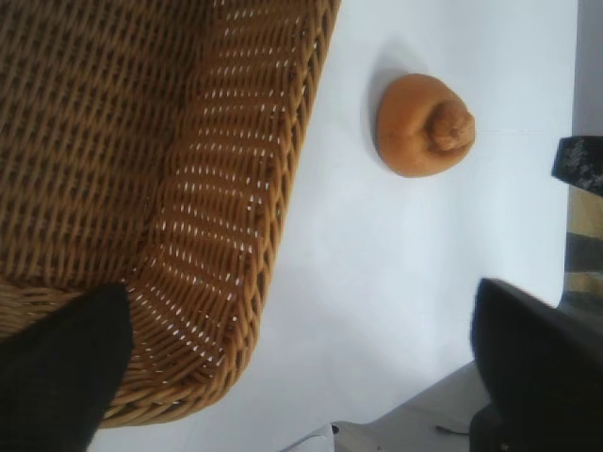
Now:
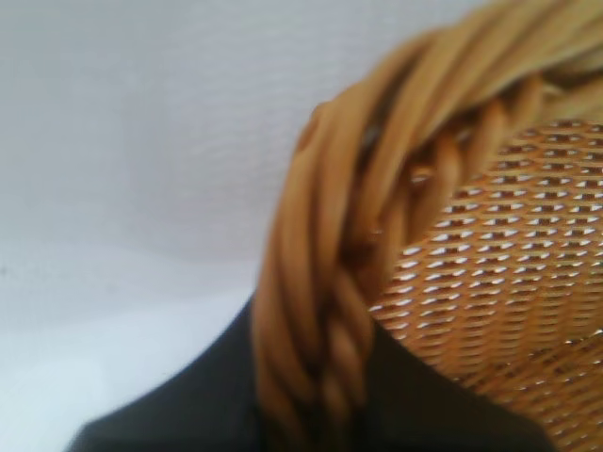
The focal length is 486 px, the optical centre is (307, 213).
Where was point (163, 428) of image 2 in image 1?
on the gripper
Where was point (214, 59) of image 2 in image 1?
out of view
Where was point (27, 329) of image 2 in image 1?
out of view
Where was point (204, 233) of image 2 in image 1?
out of view
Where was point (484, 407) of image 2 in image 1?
on the gripper
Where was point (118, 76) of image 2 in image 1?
out of view
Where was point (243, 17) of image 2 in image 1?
out of view
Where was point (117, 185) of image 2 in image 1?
out of view
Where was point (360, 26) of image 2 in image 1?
out of view
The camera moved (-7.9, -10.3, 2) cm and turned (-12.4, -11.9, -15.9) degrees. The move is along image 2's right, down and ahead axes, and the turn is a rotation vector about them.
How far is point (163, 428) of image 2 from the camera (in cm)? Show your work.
In image 1: it moves with the camera, so can't triangulate
Depth by eye ≈ 5.7 cm
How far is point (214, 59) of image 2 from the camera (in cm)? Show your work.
In image 1: out of view, so can't triangulate
Depth by eye ≈ 18.5 cm
